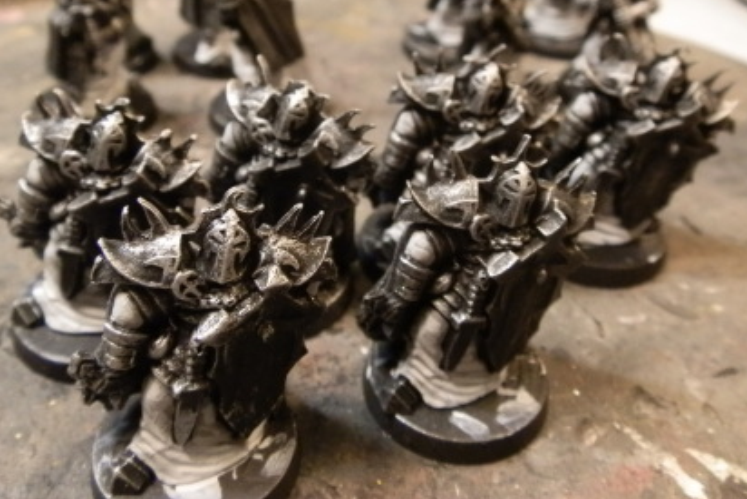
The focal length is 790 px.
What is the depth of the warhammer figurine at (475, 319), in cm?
9.4
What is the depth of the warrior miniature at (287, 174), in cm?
10.9
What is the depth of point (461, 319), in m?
0.081
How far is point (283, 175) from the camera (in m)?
0.096
